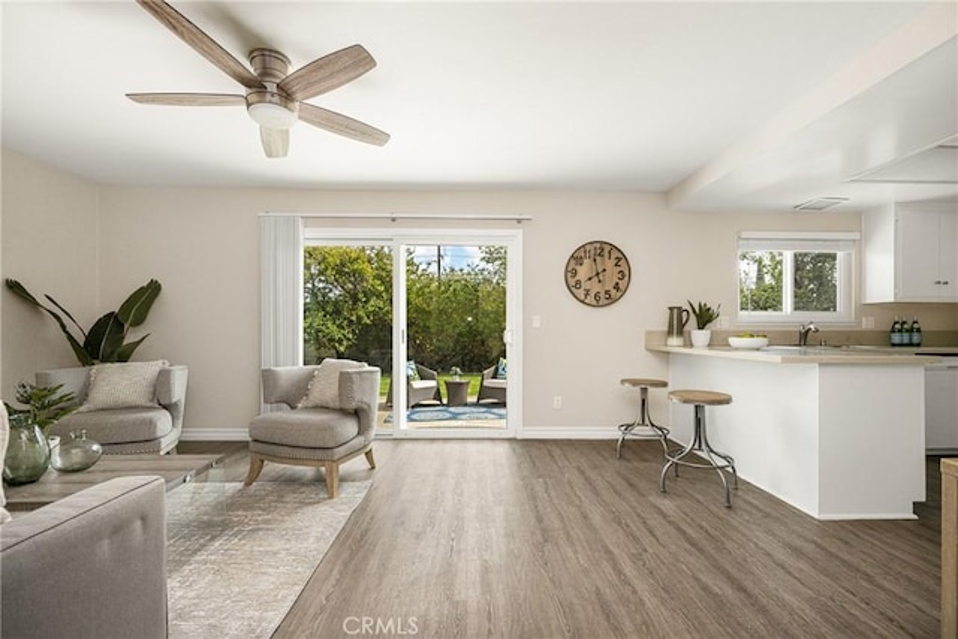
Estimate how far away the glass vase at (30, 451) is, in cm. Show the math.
Edges: (27, 419), (19, 485)
True size ≈ 28.0 cm
Size in the image = √((27 - 19)² + (485 - 419)²) = 66 px
Focal length ≈ 490 px
Depth = focal length × true size / size in the image = 490 × 28.0 / 66 = 207.9 cm
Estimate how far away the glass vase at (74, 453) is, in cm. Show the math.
Edges: (52, 452), (103, 452)
True size ≈ 23.6 cm
Size in the image = 103 - 52 = 51 px
Depth = focal length × true size / size in the image = 490 × 23.6 / 51 = 226.7 cm
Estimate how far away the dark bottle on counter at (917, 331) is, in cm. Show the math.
Edges: (915, 317), (915, 346)
True size ≈ 28.0 cm
Size in the image = 346 - 317 = 29 px
Depth = focal length × true size / size in the image = 490 × 28.0 / 29 = 473.1 cm
